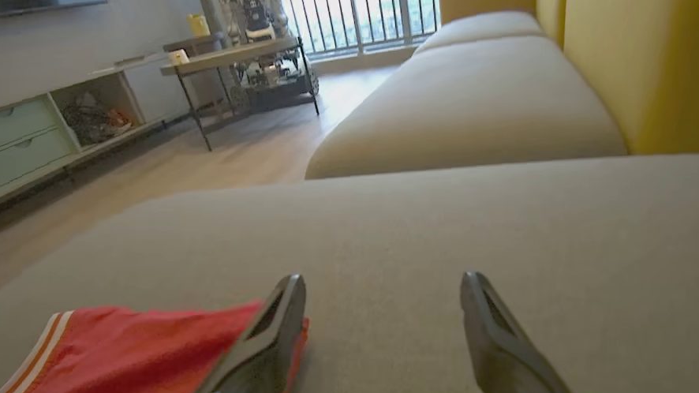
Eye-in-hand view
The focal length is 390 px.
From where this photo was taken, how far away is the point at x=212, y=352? 0.219 m
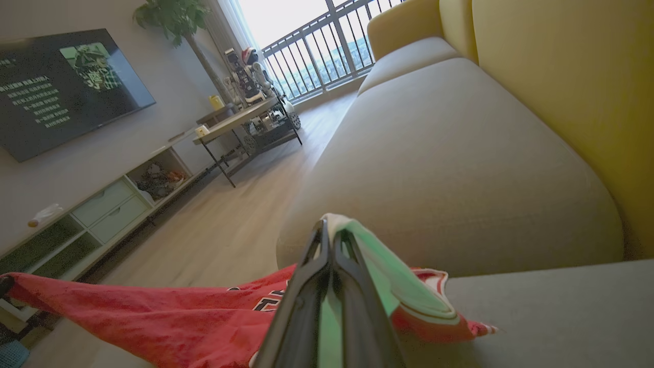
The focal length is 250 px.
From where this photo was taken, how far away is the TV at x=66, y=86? 1.832 m
